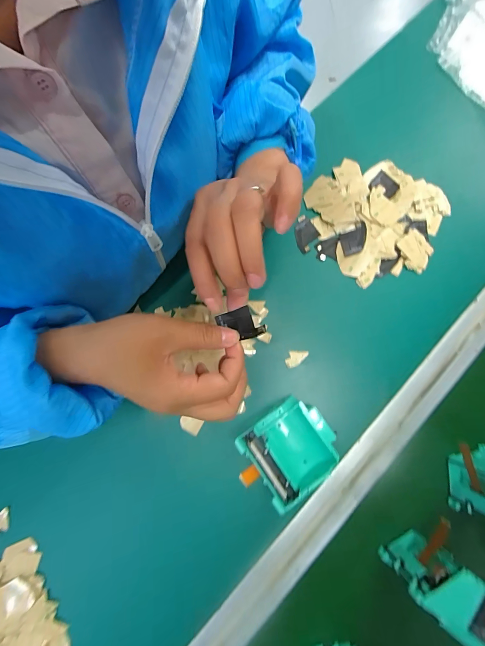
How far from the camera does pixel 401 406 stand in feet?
1.038

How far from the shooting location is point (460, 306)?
34.8 centimetres

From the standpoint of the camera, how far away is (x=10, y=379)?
0.184m

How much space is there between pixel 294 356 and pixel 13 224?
0.260 metres

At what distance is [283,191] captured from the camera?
0.180 metres

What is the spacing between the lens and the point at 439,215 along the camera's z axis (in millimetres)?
357

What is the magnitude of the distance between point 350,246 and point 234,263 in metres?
0.207

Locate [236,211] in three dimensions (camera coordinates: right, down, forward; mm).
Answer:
(-4, -69, 185)

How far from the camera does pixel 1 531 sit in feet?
0.953

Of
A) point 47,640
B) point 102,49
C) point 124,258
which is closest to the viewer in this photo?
point 102,49

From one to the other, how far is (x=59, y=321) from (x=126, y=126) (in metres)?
0.148

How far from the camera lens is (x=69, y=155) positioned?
17.6 centimetres

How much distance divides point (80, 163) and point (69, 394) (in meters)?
0.149

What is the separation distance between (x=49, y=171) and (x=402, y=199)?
0.354 m

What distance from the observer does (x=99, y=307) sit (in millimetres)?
265

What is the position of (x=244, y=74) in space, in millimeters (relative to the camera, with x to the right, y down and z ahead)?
(2, -241, 291)

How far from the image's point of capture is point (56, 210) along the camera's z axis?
18.9 cm

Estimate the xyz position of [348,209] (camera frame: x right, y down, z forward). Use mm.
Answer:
(124, -133, 351)

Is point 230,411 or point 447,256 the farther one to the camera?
point 447,256

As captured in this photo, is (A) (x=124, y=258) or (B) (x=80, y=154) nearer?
(B) (x=80, y=154)

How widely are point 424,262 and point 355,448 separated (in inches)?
8.68

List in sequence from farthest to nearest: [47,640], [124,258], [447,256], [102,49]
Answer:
[447,256] > [47,640] > [124,258] > [102,49]
